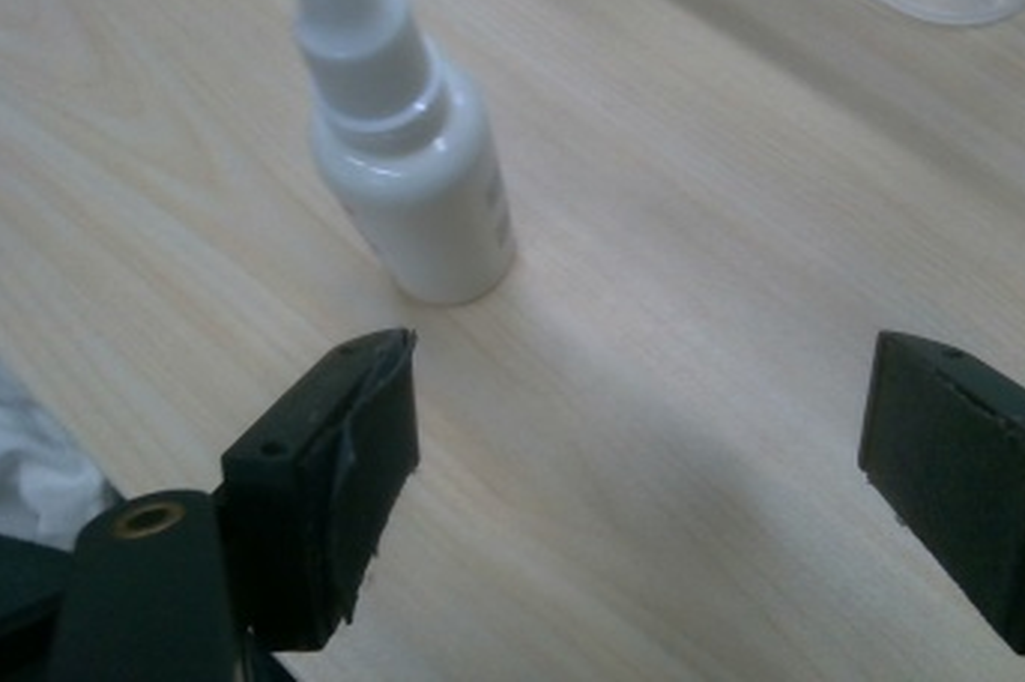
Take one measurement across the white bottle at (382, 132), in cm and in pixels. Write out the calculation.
Real span ~ 2.7 cm
Edges: (316, 148), (482, 110)
Span in pixels = sqrt((482 - 316)**2 + (148 - 110)**2) = 170 px
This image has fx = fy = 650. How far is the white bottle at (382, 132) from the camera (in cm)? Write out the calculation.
Depth = focal length * real span / span in pixels = 650 * 2.7 / 170 = 10.3 cm
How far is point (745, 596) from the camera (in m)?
0.13
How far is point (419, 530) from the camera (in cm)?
13.5
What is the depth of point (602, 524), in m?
0.14
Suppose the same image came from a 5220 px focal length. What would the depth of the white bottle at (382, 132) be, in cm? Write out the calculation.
Depth = focal length * real span / span in pixels = 5220 * 2.7 / 170 = 82.9 cm
